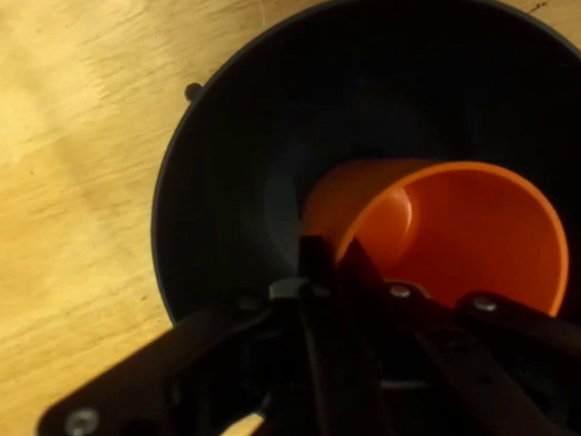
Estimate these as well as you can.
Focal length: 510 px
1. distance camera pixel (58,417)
Around 8.2 cm.
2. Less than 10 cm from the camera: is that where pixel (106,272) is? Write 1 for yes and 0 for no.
0
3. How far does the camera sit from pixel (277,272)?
Around 24.3 cm.
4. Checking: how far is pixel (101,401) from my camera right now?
Around 8.6 cm.
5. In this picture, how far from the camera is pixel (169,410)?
Around 9.0 cm.
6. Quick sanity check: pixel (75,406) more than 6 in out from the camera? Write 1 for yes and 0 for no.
0
